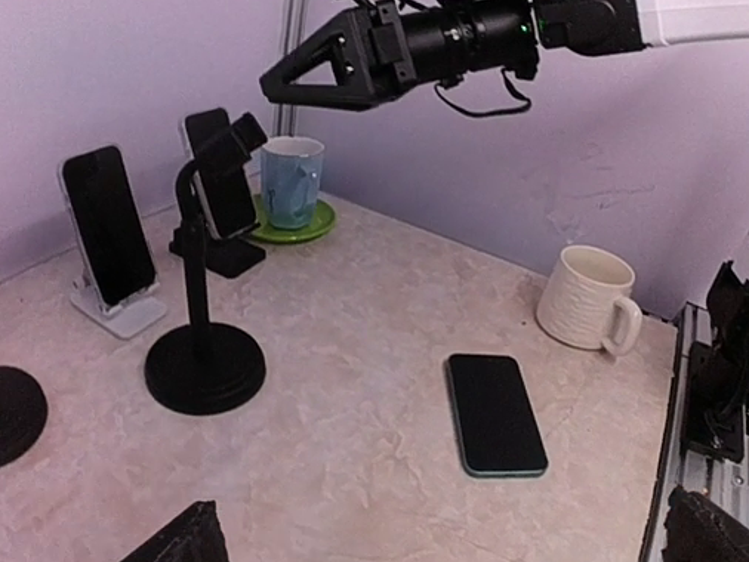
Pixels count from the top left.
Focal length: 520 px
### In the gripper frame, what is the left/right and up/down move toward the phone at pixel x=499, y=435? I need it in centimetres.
The gripper should go 5.1 cm to the right and 22.4 cm down.

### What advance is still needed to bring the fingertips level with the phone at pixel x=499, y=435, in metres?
0.263 m.

